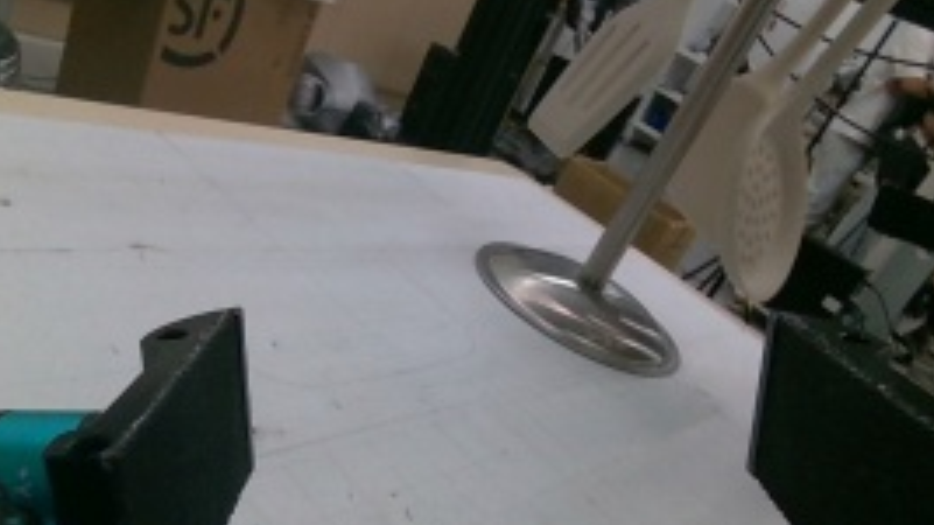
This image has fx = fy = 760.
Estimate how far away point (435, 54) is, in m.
3.05
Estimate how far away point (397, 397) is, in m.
0.32
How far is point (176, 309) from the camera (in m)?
0.30
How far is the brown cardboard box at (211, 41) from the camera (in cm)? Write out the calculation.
Physical span ≈ 56.0 cm
Edge pixels: (73, 2), (299, 66)
Span in pixels = √((299 - 73)² + (66 - 2)²) = 235 px
Depth = focal length × physical span / span in pixels = 760 × 56.0 / 235 = 181.1 cm
